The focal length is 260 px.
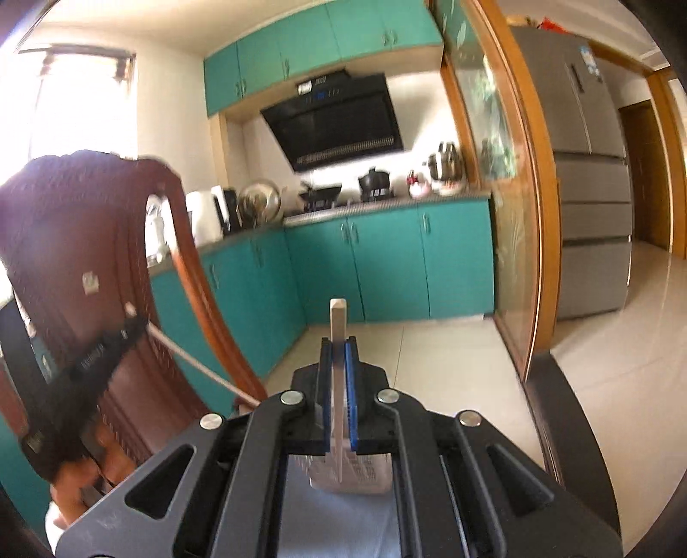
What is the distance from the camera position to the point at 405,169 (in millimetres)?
1780

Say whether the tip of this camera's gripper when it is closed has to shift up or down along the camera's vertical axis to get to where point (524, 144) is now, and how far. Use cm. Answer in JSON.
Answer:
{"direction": "up", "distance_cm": 51.8}

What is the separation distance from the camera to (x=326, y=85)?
1.430m

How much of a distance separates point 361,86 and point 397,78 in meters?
0.495

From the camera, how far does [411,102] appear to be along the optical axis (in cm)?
163.2

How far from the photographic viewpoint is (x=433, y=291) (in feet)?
5.037

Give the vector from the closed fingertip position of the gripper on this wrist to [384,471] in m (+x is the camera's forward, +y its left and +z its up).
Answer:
(0.173, -0.062, -0.239)

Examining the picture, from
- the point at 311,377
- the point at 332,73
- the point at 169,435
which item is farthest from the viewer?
the point at 332,73

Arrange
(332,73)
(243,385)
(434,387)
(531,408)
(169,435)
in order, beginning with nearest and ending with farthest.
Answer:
(169,435), (243,385), (531,408), (434,387), (332,73)

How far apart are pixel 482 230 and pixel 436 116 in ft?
3.237

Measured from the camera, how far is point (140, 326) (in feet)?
0.613

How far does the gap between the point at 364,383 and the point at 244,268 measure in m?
1.266

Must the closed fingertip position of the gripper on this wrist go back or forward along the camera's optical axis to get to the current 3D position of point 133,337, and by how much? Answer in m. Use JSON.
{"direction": "forward", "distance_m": 0.042}

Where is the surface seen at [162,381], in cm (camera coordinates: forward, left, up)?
(29.5, 25.2, -14.5)

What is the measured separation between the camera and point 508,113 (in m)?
0.741

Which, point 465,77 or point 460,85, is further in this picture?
point 460,85

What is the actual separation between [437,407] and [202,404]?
3.110 ft

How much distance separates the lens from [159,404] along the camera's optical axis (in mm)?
275

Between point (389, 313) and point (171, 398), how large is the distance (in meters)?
1.479

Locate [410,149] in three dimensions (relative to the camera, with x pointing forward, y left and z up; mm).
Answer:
(1737, -522, 957)

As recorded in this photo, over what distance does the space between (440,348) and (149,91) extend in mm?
2444

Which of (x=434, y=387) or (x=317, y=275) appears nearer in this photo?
(x=434, y=387)

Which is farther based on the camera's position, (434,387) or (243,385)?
(434,387)

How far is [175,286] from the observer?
2.780 feet

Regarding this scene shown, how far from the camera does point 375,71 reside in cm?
148.1

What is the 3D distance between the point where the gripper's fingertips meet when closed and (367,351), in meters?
1.407

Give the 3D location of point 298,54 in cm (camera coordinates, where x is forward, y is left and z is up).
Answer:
(130.5, 28.5, 154.1)
